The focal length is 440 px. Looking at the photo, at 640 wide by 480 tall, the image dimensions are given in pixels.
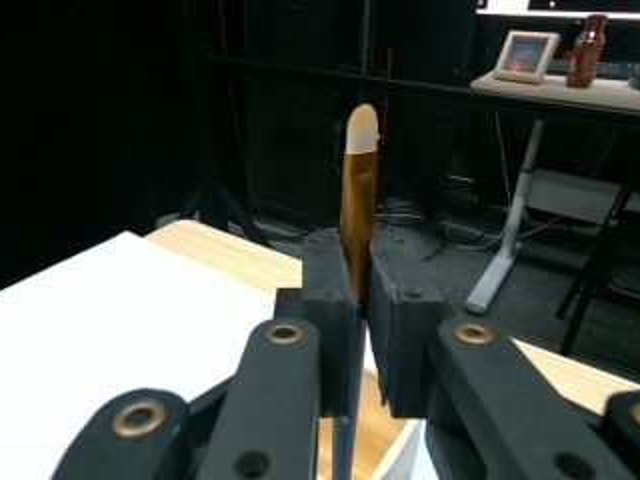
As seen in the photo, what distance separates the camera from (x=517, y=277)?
1597 millimetres

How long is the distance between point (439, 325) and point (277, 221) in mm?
1759

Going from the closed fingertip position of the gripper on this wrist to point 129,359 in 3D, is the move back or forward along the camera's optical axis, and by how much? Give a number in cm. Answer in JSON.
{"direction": "forward", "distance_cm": 30.1}

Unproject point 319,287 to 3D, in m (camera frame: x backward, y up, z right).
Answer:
(-0.081, -0.009, 0.000)

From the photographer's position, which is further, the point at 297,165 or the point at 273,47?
the point at 297,165

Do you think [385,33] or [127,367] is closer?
[127,367]

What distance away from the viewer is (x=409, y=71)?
1649 millimetres

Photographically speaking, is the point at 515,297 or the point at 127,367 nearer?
the point at 127,367

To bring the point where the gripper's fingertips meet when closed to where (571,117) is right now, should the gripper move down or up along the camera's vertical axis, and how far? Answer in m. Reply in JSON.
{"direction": "up", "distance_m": 0.247}

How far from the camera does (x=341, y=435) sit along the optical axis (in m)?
0.11

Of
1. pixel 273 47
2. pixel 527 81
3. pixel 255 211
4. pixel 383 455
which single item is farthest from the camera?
pixel 255 211

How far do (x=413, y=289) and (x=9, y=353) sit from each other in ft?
1.56

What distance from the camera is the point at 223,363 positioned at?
0.41 m

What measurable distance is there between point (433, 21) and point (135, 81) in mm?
1024

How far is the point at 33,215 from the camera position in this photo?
3.995 feet

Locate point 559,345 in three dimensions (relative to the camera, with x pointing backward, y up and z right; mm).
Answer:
(-1301, -314, 714)

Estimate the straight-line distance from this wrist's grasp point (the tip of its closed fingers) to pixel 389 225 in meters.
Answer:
1.82

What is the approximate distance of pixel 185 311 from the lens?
475mm

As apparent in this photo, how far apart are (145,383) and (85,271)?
8.56 inches

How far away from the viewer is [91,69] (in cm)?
125.9

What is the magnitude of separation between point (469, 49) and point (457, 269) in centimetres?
76.5

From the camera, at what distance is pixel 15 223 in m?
1.18

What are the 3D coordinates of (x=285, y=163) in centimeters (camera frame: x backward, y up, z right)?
(-162.5, 28.8, -13.1)

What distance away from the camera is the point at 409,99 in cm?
101.5

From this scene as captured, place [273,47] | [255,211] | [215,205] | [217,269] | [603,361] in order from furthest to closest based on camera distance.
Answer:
[255,211]
[215,205]
[273,47]
[603,361]
[217,269]

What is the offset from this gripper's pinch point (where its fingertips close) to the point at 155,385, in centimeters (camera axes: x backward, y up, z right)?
(-27.5, -12.4, -15.5)

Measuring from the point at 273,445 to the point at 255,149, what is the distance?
162.2 centimetres
